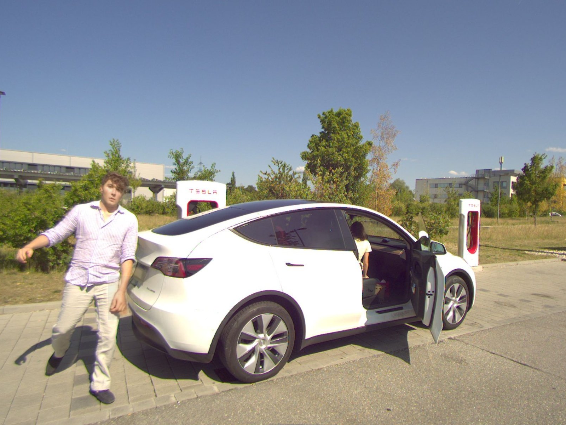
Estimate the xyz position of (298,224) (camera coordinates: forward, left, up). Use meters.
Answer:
(4.40, -0.20, -0.14)

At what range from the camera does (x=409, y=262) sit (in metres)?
4.00

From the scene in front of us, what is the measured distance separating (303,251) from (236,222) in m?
0.73

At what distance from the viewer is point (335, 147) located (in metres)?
14.6

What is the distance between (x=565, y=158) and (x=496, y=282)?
57.4m

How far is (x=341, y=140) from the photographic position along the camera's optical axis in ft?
45.6

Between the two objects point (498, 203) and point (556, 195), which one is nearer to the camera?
point (556, 195)

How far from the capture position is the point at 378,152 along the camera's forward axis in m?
29.7

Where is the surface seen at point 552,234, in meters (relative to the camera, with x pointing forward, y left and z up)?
(19.93, -15.86, -1.22)

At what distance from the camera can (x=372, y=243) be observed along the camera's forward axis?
4.75m

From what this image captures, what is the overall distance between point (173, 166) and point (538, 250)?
12803 mm

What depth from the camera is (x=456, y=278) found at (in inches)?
180

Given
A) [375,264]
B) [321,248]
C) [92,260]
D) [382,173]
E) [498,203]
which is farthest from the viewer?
[498,203]

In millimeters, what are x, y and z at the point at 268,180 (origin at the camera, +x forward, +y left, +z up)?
(34836, 1430, 3042)

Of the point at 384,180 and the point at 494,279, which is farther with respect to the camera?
the point at 384,180

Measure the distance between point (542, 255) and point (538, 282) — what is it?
4.47 metres

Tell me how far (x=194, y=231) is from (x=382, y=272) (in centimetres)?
290

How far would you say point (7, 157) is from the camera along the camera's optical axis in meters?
55.6

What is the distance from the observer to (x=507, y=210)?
60.2 metres

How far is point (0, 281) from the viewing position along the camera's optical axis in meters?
5.62

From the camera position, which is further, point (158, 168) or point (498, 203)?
point (158, 168)

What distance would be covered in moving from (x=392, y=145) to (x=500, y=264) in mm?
22260

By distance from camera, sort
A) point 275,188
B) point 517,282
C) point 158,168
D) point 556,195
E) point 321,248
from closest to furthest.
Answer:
point 321,248 → point 517,282 → point 275,188 → point 556,195 → point 158,168
